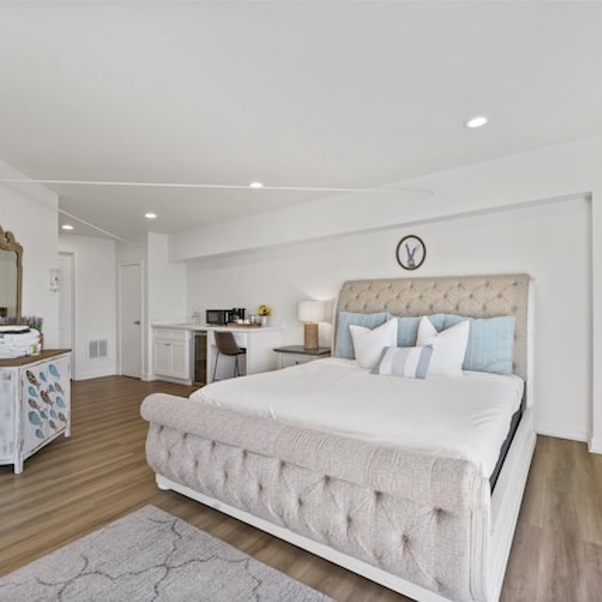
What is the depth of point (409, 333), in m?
3.37
